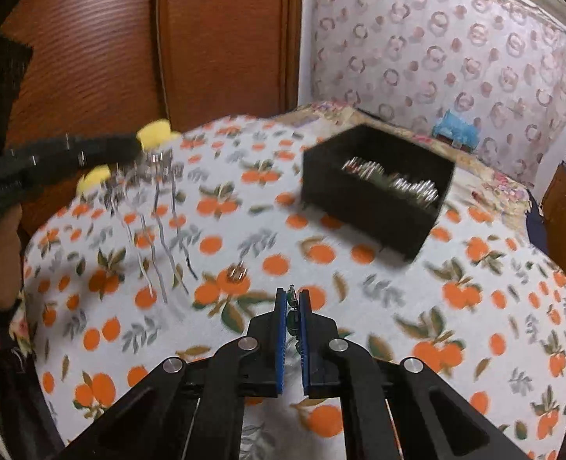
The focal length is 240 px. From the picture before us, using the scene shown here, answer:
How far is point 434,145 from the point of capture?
1.047m

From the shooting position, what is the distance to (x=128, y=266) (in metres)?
0.186

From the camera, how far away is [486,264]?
0.179 metres

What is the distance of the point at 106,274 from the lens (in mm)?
179

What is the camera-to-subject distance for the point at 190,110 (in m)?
0.836

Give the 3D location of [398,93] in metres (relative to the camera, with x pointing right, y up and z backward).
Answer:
(0.935, 1.136, -1.592)

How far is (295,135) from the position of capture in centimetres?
36.1

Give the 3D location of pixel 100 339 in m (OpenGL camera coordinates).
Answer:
(-0.146, -0.085, -0.135)

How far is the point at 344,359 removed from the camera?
6.9cm

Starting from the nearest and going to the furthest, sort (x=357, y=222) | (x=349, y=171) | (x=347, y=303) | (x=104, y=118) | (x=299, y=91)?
1. (x=347, y=303)
2. (x=349, y=171)
3. (x=357, y=222)
4. (x=104, y=118)
5. (x=299, y=91)

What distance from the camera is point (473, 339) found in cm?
13.0

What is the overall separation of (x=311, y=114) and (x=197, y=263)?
119.0 cm

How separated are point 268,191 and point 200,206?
0.075 metres

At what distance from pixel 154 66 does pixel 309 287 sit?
0.935 meters

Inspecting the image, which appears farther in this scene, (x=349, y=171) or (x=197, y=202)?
(x=197, y=202)

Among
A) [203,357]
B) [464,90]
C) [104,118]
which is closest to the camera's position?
[203,357]

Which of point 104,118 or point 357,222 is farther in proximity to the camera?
point 104,118

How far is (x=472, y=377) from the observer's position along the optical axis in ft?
0.356

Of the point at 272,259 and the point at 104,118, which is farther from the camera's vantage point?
the point at 104,118

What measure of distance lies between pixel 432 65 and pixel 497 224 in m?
1.858

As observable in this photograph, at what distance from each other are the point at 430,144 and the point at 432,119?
2.565ft

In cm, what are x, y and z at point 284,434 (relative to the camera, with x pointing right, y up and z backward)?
(0.0, -11.7, -10.1)

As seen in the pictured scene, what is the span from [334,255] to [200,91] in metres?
0.945
